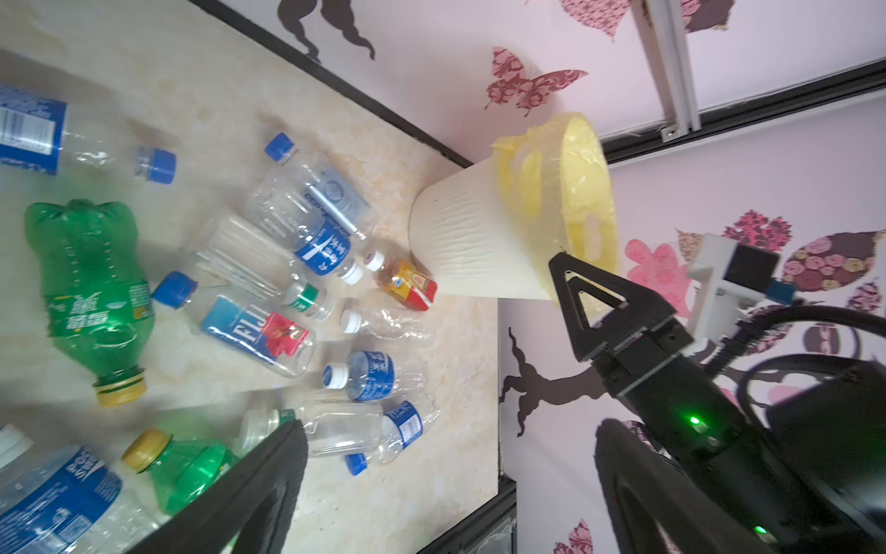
Horizontally in the image, which side of the gripper is the white cap near x=337, y=370 on?
[a] left [b] right
a
In this gripper-camera shot, is the yellow cap near x=152, y=441 positioned more than 570 mm from the fingertips, measured point to point?
[a] Yes [b] No
b
Against the white cap near x=337, y=370, is the yellow cap near x=152, y=441 nearer to or farther from the camera? Pick closer or farther.
[a] closer [b] farther
a
